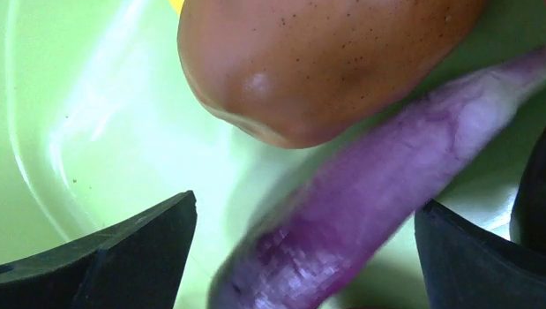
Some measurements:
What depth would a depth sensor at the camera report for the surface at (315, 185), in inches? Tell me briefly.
5.0 inches or so.
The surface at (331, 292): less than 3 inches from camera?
No.
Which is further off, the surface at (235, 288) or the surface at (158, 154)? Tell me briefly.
The surface at (158, 154), by depth.
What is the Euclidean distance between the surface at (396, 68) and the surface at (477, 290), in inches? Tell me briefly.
2.1 inches
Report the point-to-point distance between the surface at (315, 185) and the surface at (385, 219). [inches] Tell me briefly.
The distance is about 1.0 inches.
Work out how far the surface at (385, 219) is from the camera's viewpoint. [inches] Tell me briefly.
Its depth is about 4.5 inches.
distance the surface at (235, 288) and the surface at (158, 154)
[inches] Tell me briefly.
The distance is about 3.3 inches.
